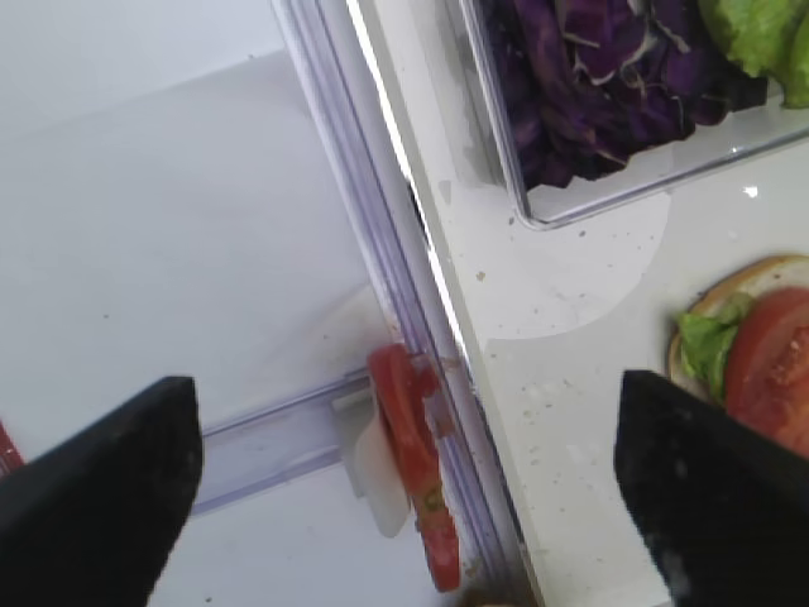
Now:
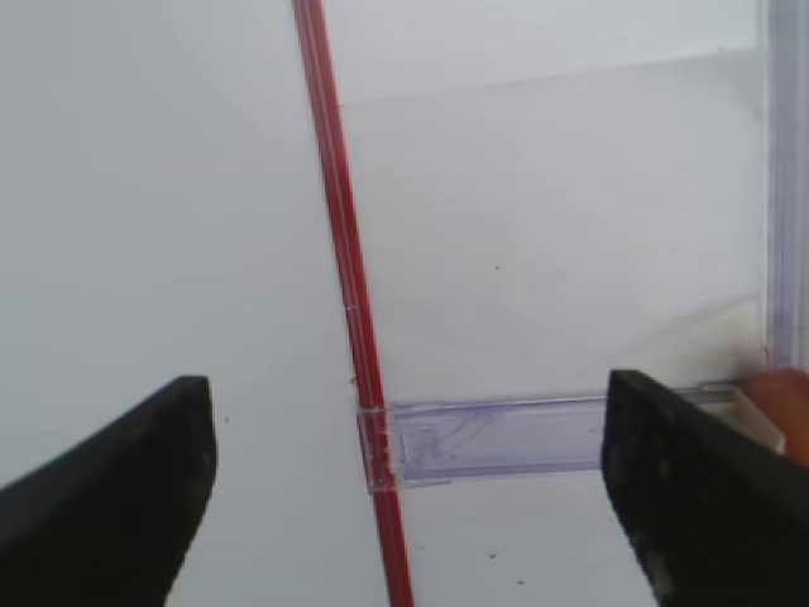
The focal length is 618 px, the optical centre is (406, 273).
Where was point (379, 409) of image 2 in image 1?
hidden
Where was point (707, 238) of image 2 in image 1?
[303, 237]
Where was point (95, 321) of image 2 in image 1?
out of view
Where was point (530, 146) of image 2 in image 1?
[95, 181]
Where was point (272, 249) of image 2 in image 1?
out of view
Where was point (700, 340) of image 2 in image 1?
[332, 334]
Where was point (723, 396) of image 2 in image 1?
[364, 382]
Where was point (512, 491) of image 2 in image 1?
[203, 527]
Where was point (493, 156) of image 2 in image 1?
[60, 199]
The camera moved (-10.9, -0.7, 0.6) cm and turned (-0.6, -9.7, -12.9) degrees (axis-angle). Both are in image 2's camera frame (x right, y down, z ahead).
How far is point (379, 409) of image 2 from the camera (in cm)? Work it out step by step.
Same point in image 1: hidden, so can't triangulate
Depth by eye ≈ 26.9 cm
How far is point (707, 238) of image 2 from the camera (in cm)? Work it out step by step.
Same point in image 1: (303, 237)
Lens distortion: small
Without the rotation = (303, 237) rotated by (0.6, 9.7, 12.9) degrees = (419, 221)
Parallax in x = 419 − 707 = -288 px
Pixels from centre = 419 − 406 = 13 px
Depth = (focal length × move right − pixels from centre × move ahead) / parallax = (618 × (-10.9) − 13 × 0.6) / (-288) = (-6736.2 − 7.8) / (-288) = -6744 / (-288) = 23.4 cm
